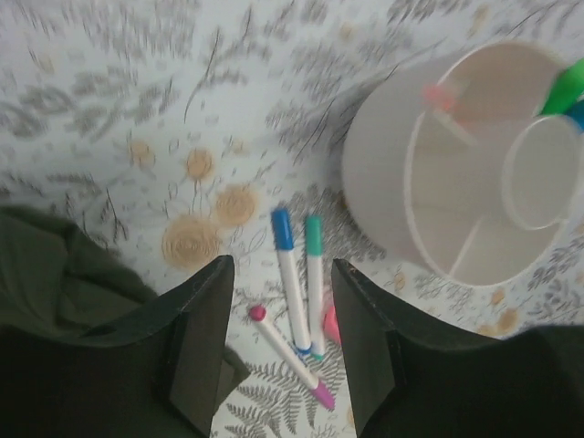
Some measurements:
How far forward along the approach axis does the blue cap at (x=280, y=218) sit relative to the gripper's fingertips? 9.0 cm.
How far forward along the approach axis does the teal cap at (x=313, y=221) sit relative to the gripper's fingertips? 9.4 cm.
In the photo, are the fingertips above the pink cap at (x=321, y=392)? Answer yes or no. Yes.
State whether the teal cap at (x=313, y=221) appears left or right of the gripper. Right.
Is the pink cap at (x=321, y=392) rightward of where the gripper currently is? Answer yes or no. Yes.
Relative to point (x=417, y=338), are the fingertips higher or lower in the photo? Higher.
